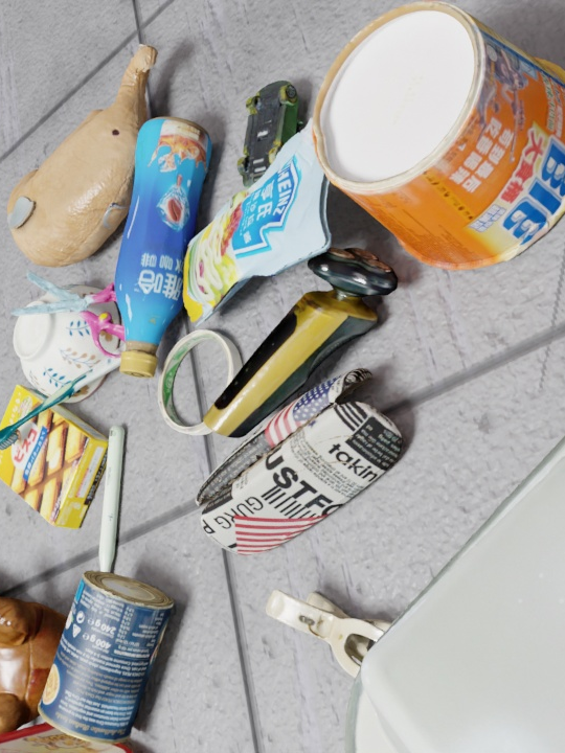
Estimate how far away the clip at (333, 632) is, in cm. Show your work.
Edges: (272, 591), (366, 654)
Real size ≈ 7.2 cm
Size in pixels = √((366 − 272)² + (654 − 591)²) = 113 px
Focal length ≈ 960 px
Depth = focal length × real size ÷ size in pixels = 960 × 7.2 ÷ 113 = 61.2 cm
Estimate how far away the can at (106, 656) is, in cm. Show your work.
Edges: (129, 577), (75, 737)
Real size ≈ 13.0 cm
Size in pixels = √((129 − 75)² + (737 − 577)²) = 169 px
Depth = focal length × real size ÷ size in pixels = 960 × 13.0 ÷ 169 = 73.8 cm
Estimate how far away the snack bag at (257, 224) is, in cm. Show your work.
Edges: (324, 177), (188, 316)
Real size ≈ 14.4 cm
Size in pixels = √((324 − 188)² + (316 − 177)²) = 194 px
Depth = focal length × real size ÷ size in pixels = 960 × 14.4 ÷ 194 = 71.3 cm
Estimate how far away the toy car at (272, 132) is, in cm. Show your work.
Edges: (298, 92), (237, 165)
Real size ≈ 7.6 cm
Size in pixels = √((298 − 237)² + (165 − 92)²) = 95 px
Depth = focal length × real size ÷ size in pixels = 960 × 7.6 ÷ 95 = 76.8 cm
